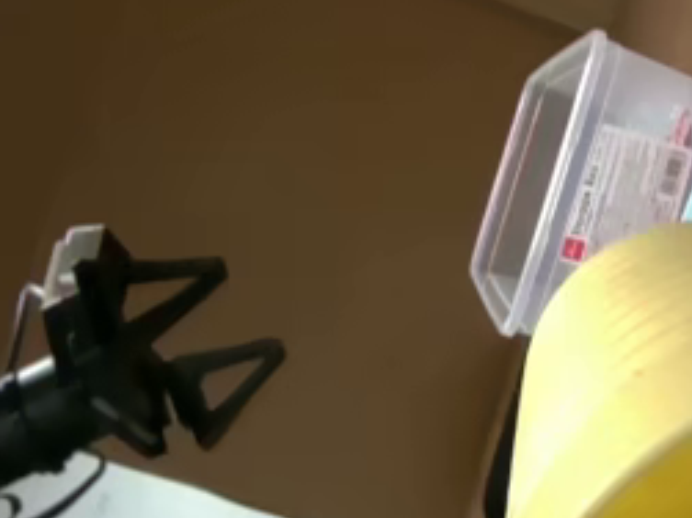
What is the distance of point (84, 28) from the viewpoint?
44.34 inches

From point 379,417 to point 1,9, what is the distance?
656 mm

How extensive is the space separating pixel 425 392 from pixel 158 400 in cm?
58.0

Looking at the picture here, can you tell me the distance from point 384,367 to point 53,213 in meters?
0.43

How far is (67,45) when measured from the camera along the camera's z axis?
1128mm

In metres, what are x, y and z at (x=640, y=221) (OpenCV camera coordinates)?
(0.166, -0.021, 0.484)

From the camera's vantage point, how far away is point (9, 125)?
1137 mm

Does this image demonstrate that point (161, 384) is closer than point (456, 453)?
Yes

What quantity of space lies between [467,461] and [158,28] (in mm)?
638

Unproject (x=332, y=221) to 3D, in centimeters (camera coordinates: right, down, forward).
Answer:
(-1.1, -4.5, 109.8)

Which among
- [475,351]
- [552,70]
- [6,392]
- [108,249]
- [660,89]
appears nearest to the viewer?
[660,89]

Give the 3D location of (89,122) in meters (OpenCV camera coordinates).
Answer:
(-0.294, -0.161, 1.127)

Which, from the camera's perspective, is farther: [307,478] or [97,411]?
[307,478]

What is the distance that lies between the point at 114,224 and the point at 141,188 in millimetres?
53

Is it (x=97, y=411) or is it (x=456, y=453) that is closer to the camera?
(x=97, y=411)

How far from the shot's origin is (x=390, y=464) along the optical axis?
1095mm

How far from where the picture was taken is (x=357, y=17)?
109.1 cm

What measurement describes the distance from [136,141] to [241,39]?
0.17m

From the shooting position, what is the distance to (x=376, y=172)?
3.582ft

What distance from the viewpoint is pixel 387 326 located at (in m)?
1.09

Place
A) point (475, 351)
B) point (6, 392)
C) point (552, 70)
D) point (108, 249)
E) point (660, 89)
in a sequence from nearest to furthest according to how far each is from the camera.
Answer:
point (660, 89), point (6, 392), point (108, 249), point (552, 70), point (475, 351)

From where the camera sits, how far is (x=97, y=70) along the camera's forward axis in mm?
1125

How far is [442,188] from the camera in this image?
1083mm
